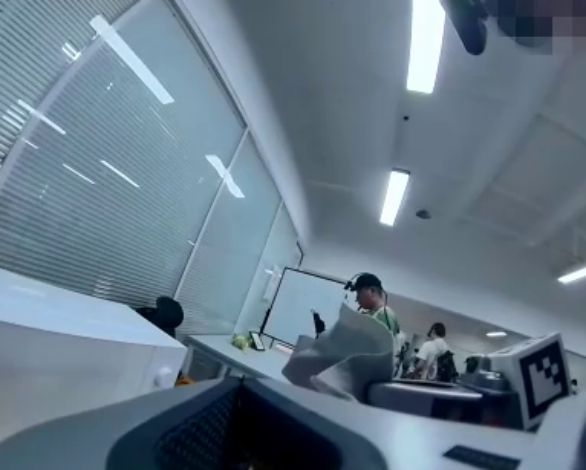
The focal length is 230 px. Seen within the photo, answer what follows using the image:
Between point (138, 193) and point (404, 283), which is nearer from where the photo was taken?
point (138, 193)

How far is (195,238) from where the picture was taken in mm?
1372

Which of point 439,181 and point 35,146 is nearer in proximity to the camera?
point 35,146

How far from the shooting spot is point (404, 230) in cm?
420.3

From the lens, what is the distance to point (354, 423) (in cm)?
6.3

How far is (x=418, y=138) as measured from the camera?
2.71 metres

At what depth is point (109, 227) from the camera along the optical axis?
0.80 meters

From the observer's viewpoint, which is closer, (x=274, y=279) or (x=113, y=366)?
(x=113, y=366)

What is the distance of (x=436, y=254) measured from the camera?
394.8cm

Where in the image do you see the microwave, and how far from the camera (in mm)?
(35,366), 159 mm

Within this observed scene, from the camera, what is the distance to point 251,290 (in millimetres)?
2308

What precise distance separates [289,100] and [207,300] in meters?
2.16

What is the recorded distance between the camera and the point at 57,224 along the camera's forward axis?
0.58 metres

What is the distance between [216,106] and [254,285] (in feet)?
5.61

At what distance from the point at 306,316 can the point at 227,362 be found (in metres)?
1.31

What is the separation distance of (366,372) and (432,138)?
318.4 centimetres

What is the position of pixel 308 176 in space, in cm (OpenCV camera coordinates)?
(22.9, -83.1, 337.7)

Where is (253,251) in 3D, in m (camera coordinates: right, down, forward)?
(-0.375, 0.158, 2.187)
